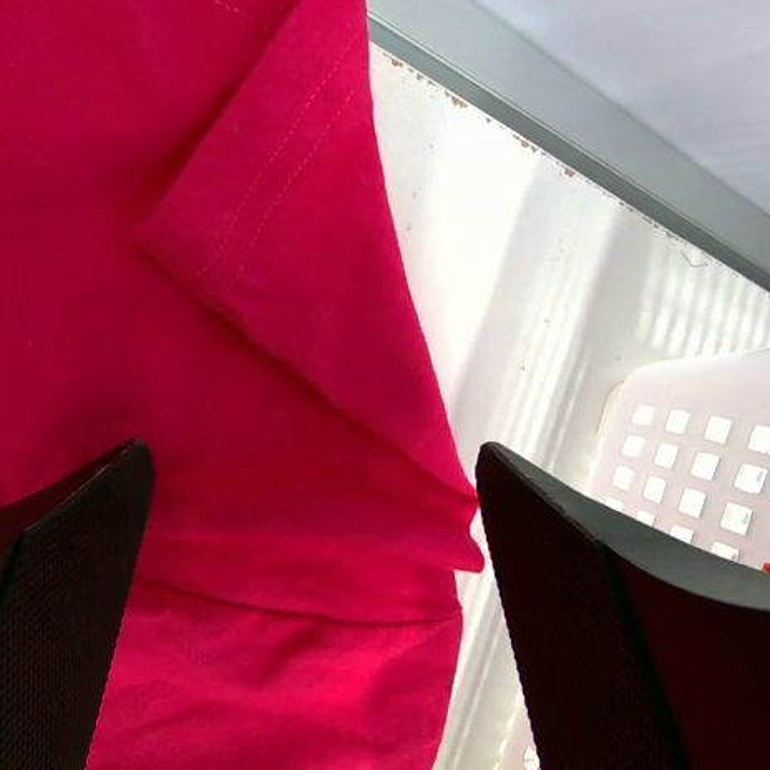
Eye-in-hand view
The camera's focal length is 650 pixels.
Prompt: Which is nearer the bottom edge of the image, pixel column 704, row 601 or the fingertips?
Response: pixel column 704, row 601

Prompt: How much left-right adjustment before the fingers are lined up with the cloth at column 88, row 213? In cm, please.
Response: 4.8 left

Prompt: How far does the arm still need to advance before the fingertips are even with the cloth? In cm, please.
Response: 3.4

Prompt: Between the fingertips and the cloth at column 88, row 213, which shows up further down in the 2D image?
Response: the fingertips

